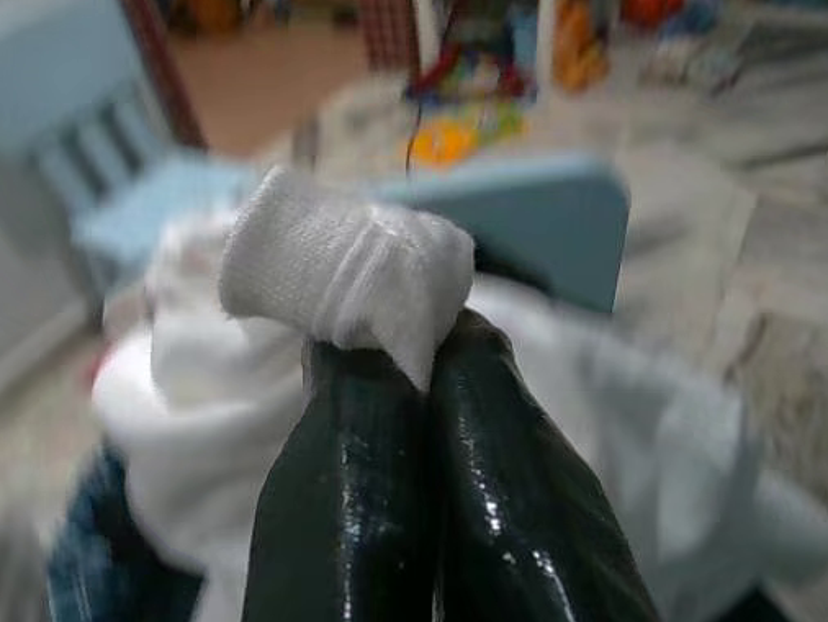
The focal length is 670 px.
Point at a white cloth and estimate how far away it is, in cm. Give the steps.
Position in the image: (362, 274)
Opposite edges: (237, 225), (457, 314)
Size in pixels = √((457 - 237)² + (314 - 225)²) = 237 px
True size ≈ 2.8 cm
Distance = focal length × true size / size in pixels = 670 × 2.8 / 237 = 7.9 cm
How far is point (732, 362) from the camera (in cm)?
103.9
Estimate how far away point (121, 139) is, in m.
1.260
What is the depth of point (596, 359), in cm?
23.5
